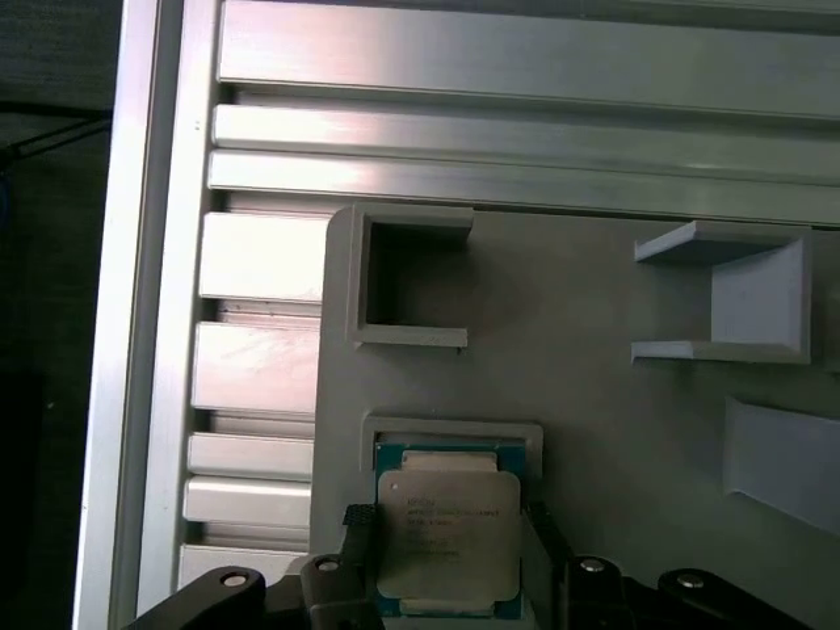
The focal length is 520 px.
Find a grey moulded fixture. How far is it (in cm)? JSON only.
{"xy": [759, 263], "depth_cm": 15.5}
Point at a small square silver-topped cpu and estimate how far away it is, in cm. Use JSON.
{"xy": [450, 561], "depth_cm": 15.1}
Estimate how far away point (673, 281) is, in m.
0.180
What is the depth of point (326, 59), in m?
0.190
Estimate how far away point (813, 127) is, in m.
0.190
